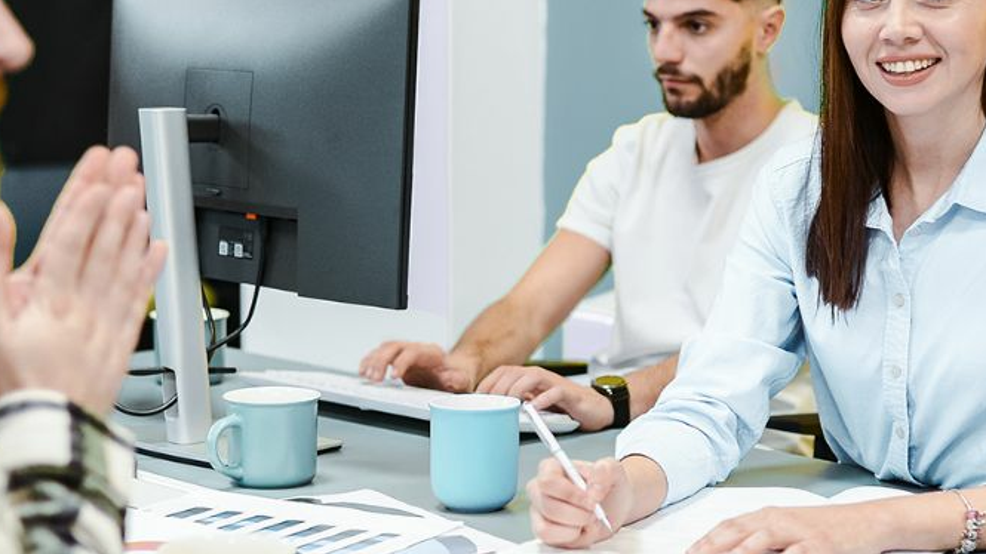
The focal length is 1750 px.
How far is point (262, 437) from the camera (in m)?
1.667
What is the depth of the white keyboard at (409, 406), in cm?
202.3
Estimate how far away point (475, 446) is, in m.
1.589
